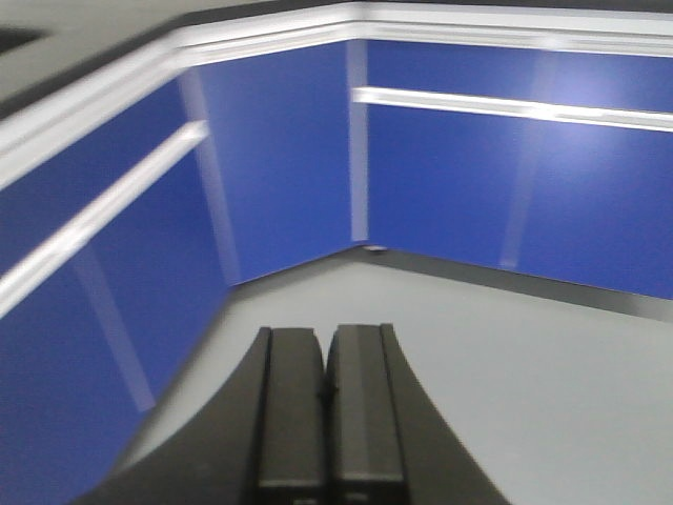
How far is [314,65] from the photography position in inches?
43.60

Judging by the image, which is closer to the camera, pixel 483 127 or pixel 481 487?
pixel 481 487

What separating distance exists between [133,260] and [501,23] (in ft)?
2.66

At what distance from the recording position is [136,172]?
879 mm

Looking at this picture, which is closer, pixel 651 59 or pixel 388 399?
pixel 388 399

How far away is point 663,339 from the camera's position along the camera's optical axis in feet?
4.03

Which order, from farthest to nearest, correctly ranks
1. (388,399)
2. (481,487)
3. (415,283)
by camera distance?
(415,283), (388,399), (481,487)

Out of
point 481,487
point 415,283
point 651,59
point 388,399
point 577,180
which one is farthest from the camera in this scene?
point 415,283

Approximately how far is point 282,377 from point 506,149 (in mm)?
1149

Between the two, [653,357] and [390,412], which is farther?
[653,357]

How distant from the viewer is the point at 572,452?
3.311 ft

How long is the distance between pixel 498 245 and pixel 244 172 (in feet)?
2.15

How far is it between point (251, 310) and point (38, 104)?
801 mm

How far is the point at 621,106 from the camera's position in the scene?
1026 millimetres

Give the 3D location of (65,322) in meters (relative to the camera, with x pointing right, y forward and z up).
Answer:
(-0.373, 0.755, -0.134)

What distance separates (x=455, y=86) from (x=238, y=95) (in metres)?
0.46

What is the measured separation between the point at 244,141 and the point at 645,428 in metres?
1.01

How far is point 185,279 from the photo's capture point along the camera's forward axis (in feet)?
3.50

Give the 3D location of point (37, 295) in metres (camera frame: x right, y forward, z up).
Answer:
(-0.385, 0.702, -0.087)

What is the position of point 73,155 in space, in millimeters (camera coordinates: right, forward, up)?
(-355, 739, 106)

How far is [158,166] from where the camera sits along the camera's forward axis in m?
0.93

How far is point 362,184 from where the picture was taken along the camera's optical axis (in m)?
1.33

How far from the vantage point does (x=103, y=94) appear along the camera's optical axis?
78.5 cm
